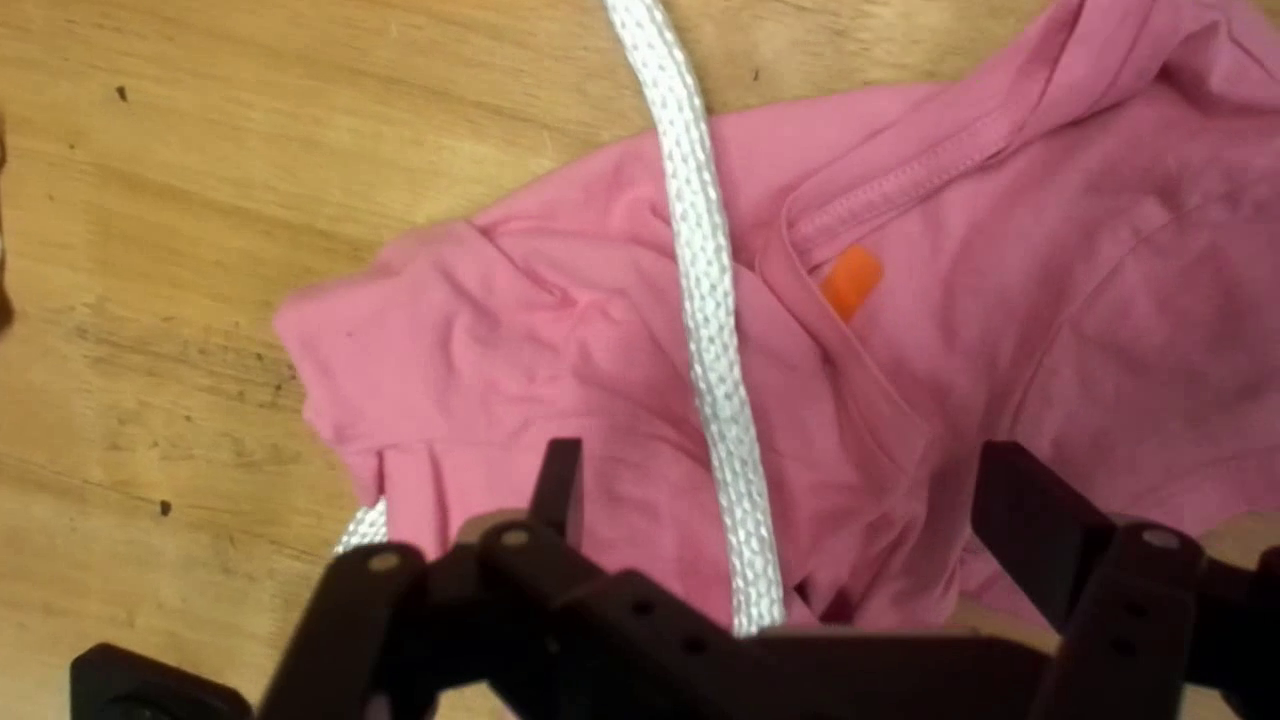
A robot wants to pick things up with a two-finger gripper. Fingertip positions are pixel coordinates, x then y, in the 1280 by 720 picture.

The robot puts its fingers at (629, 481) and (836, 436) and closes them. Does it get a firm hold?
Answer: Yes

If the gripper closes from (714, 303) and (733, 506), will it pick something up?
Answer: No

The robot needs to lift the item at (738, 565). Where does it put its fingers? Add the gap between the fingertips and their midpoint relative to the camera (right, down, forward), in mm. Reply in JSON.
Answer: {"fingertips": [[654, 412], [787, 389]], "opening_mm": 36, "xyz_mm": [21, 10, 196]}

